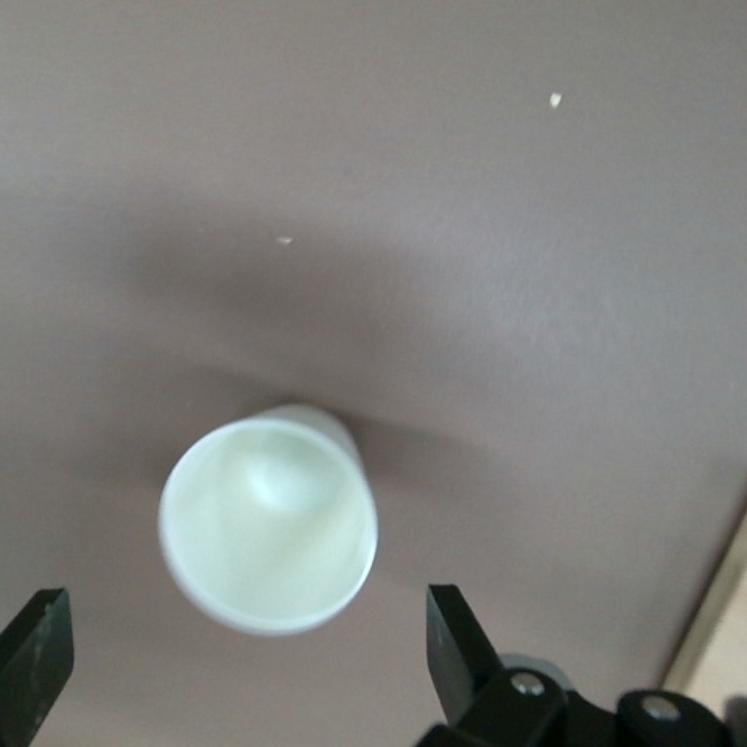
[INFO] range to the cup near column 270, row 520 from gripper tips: 115 mm
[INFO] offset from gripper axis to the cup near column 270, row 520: right: 3 mm and down: 20 mm
